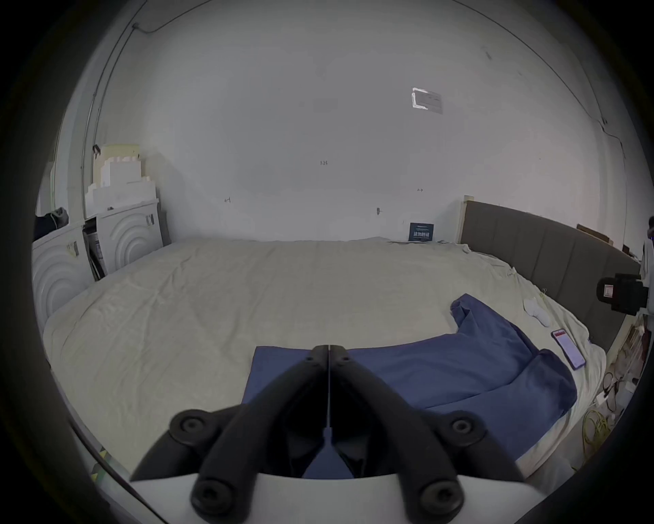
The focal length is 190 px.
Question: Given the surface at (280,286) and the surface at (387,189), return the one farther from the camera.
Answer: The surface at (387,189)

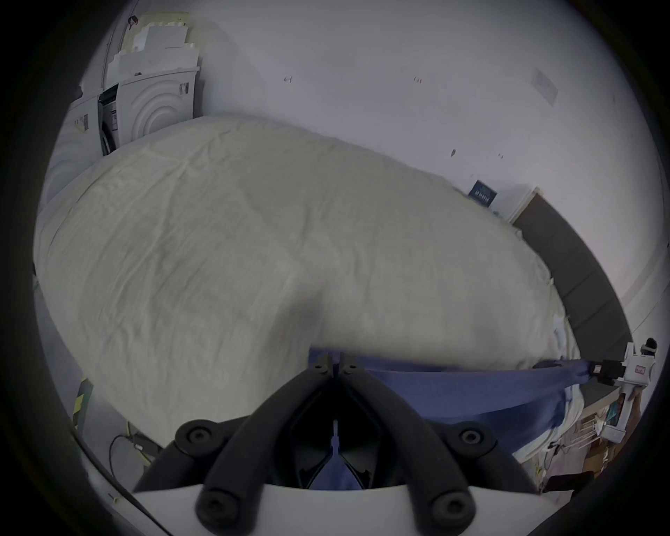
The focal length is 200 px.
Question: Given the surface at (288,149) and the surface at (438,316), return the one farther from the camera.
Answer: The surface at (288,149)

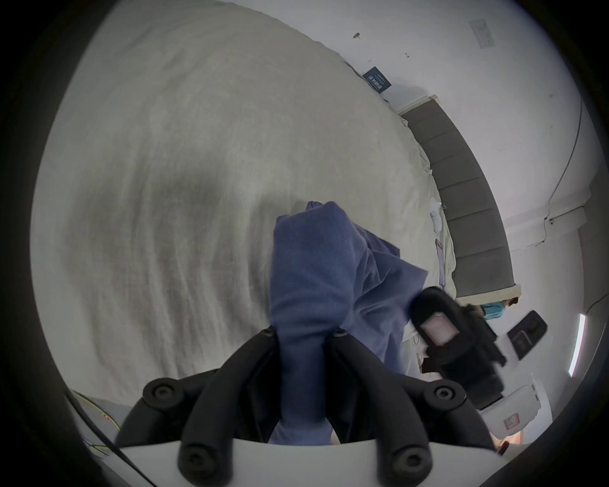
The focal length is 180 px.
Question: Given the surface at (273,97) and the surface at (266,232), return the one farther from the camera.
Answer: The surface at (273,97)

